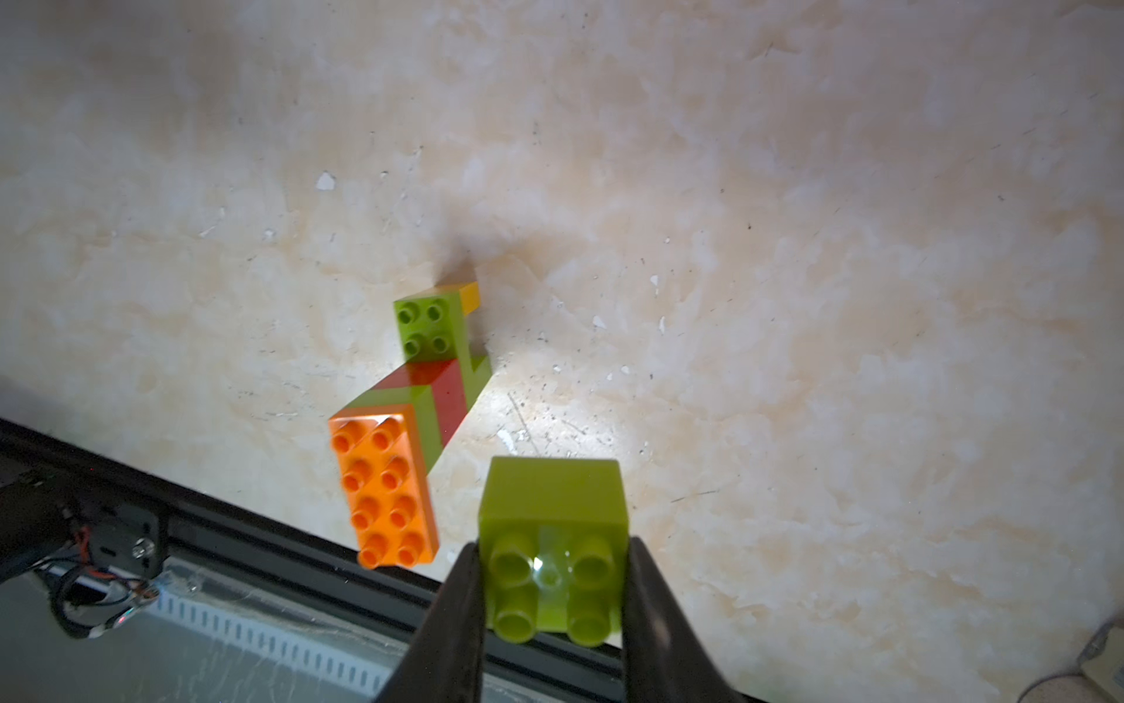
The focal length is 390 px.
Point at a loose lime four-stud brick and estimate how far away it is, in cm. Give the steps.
Pixel: (552, 536)
Edges: (479, 549), (627, 554)
Apparent size = sqrt((627 - 479)**2 + (554 - 549)**2) = 148 px
Real size ~ 3.1 cm
Depth = focal length * real size / apparent size = 390 * 3.1 / 148 = 8.2 cm
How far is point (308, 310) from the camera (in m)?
0.280
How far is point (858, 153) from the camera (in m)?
0.224
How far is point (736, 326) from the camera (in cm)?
25.3
